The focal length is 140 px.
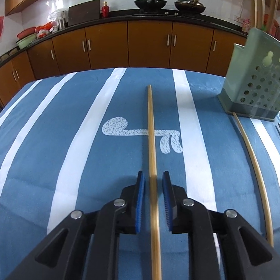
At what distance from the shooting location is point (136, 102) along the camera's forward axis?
0.668ft

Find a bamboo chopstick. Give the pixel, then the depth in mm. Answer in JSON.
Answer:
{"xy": [151, 134], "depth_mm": 158}

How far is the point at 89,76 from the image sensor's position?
0.28 metres

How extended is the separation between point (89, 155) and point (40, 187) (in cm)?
7.1

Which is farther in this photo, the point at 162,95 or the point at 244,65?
the point at 162,95

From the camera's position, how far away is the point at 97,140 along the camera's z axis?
6.30 inches

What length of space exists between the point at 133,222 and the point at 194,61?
1.38 metres

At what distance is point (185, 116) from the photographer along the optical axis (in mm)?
182

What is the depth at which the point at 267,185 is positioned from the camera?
0.11 metres

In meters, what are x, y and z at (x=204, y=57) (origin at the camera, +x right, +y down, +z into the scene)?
(0.581, -0.774, 1.046)

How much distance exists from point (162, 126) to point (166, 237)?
0.12 meters

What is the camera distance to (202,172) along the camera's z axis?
12.9 cm

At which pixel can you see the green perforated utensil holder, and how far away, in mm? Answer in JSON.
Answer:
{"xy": [262, 84], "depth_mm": 132}

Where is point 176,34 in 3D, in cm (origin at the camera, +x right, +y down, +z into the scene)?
(28.4, -89.1, 91.8)

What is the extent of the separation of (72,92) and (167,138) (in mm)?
201

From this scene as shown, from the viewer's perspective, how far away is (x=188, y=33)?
89.2cm

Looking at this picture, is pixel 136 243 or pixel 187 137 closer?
pixel 136 243

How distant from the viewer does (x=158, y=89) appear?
22.7cm

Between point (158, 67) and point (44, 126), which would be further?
point (158, 67)
